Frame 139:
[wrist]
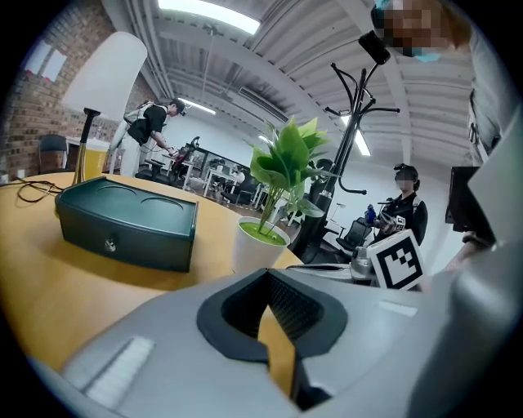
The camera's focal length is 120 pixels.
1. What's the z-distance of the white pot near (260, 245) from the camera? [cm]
18.0 cm.
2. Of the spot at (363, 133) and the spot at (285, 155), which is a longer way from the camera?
The spot at (363, 133).
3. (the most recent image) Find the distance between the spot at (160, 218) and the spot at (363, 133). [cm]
370.8 cm.
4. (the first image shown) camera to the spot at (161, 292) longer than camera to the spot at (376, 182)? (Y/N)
N.
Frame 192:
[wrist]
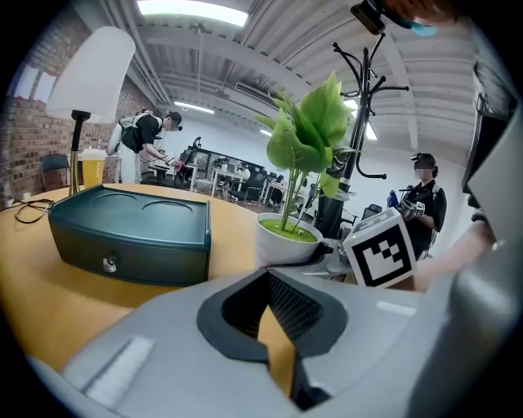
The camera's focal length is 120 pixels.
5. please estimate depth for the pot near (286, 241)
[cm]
14.5 cm.
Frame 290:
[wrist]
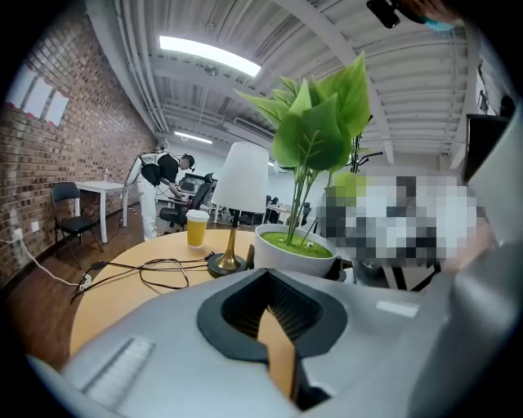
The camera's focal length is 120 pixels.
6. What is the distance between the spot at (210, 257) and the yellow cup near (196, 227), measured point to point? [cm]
13.2 cm.
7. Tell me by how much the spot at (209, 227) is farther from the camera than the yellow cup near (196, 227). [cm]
259.6 cm.
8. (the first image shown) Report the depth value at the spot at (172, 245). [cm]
14.3 cm.
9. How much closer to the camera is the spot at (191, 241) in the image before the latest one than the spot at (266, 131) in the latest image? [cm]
291.4 cm.
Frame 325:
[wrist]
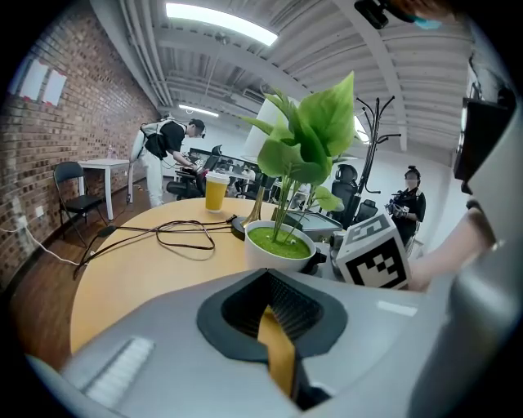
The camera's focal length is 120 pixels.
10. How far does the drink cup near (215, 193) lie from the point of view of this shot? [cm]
41.6 cm.
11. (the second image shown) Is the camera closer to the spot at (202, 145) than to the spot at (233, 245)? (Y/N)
N.
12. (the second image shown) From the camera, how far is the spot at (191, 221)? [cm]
16.0 cm.
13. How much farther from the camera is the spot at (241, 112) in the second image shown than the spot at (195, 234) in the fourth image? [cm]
346.7 cm.
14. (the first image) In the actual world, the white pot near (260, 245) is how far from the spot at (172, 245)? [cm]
12.5 cm.
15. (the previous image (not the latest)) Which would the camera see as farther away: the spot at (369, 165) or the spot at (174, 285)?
The spot at (369, 165).
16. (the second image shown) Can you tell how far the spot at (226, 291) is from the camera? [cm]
7.3 cm.
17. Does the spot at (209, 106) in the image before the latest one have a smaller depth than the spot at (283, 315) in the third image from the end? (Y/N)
N.
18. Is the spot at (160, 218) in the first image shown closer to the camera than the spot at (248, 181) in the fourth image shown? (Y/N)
Y.
